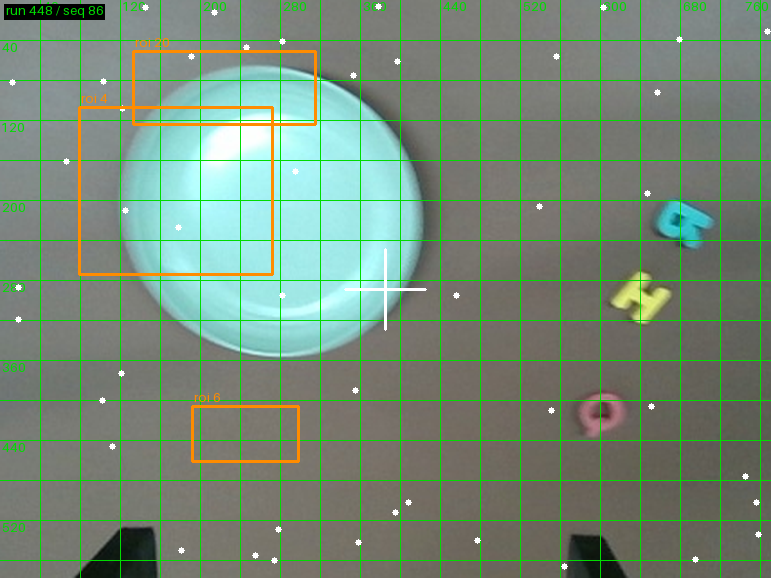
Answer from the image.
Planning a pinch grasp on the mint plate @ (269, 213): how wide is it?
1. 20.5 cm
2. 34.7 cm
1
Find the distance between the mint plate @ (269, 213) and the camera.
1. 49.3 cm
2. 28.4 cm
1
